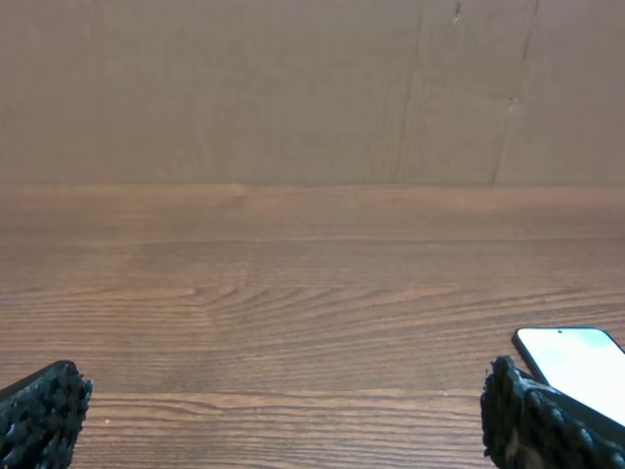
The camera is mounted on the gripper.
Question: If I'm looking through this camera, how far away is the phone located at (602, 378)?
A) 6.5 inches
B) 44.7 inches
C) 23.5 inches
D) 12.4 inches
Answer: D)

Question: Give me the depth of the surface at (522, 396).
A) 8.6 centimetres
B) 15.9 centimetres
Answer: A)

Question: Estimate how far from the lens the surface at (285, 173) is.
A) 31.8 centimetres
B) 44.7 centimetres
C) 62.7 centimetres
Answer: C)

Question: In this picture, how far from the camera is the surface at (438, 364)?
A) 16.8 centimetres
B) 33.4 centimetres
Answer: B)

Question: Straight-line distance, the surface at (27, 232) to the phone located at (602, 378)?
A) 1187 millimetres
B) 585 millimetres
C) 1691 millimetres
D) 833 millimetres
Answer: B)

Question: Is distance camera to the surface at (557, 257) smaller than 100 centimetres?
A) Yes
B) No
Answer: A)

